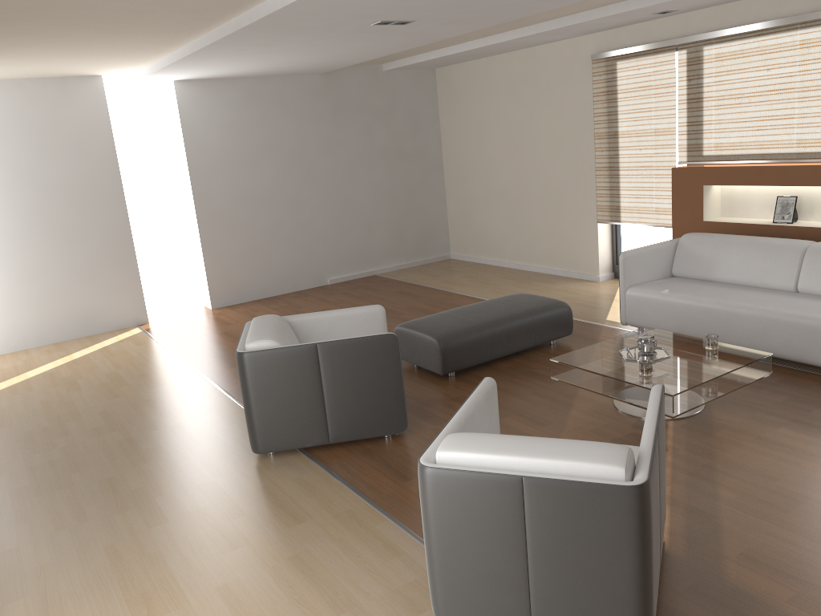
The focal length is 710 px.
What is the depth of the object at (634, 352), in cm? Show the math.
Opposite edges: (621, 354), (669, 354)
Physical span ≈ 29.3 cm
Span in the image = 669 - 621 = 48 px
Depth = focal length × physical span / span in the image = 710 × 29.3 / 48 = 433.4 cm
